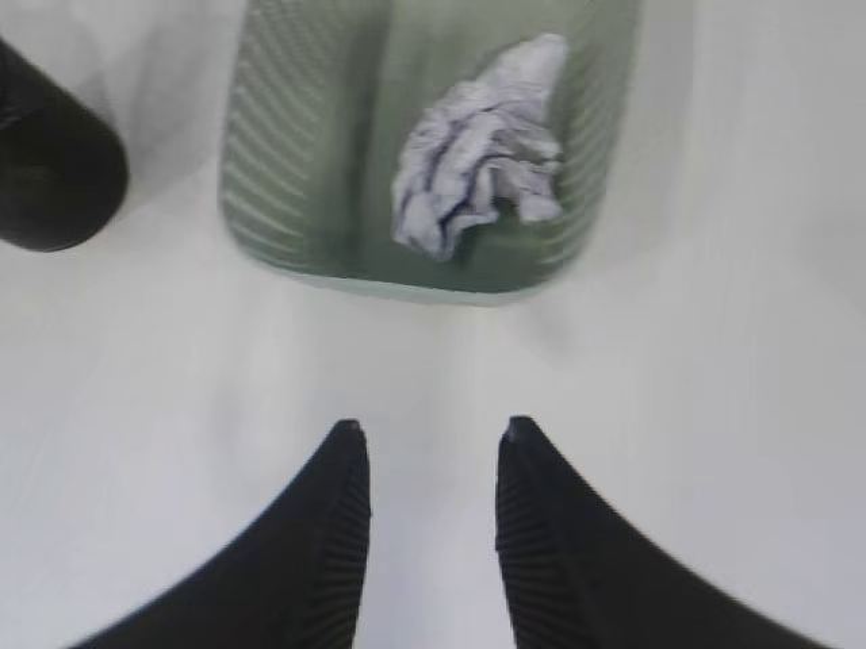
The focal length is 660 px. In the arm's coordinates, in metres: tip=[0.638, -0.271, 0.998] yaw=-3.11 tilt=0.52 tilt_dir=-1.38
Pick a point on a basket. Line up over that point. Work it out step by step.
Basket: pixel (286, 150)
Spot straight below the gripper: (459, 385)
Offset right in the image ~ -0.078 m
Offset up in the image ~ 0.110 m
Image right, in the arm's axes = (cos(yaw), sin(yaw)) = (cos(-3.11), sin(-3.11)) = (-1.000, -0.032)
Image up, in the arm's axes = (-sin(yaw), cos(yaw)) = (0.032, -1.000)
Move = offset right * image right + offset up * image up = -0.078 * (-1.000, -0.032) + 0.110 * (0.032, -1.000) = (0.082, -0.108) m
New position = tip + move = (0.638, -0.271) + (0.082, -0.108) = (0.720, -0.379) m
Length of the move = sqrt(0.082**2 + (-0.108)**2) = 0.136 m
Lined up before the move (within 0.02 m)? 0.136 >= 0.02, so no
